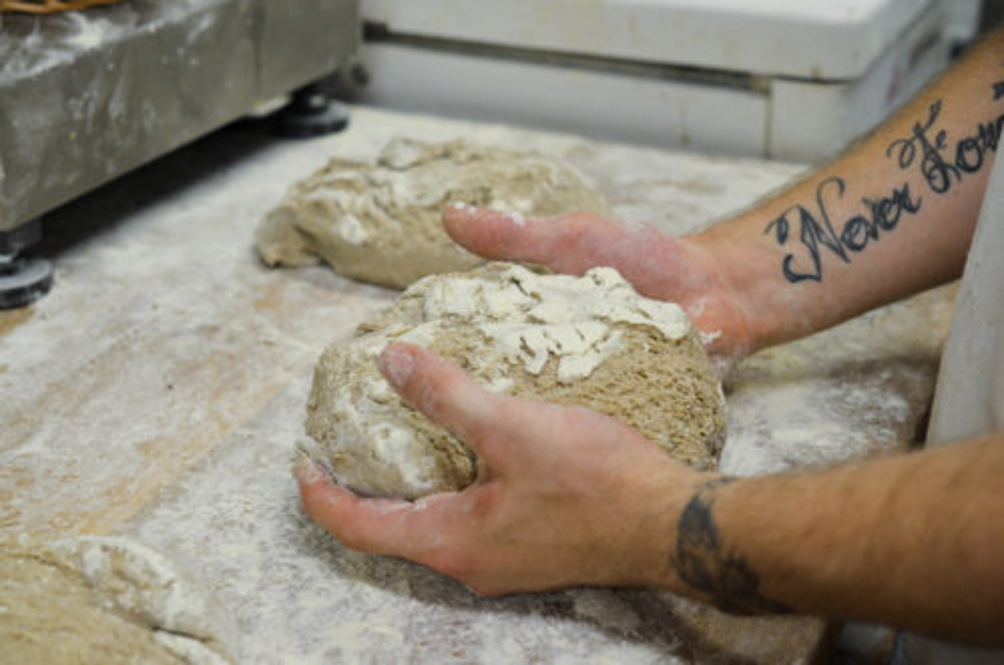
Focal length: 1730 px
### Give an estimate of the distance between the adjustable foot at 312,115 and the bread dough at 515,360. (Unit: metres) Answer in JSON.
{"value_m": 0.485}

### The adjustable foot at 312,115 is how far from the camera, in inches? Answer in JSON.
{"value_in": 48.8}

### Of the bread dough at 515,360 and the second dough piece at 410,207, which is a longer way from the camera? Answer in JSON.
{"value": "second dough piece"}

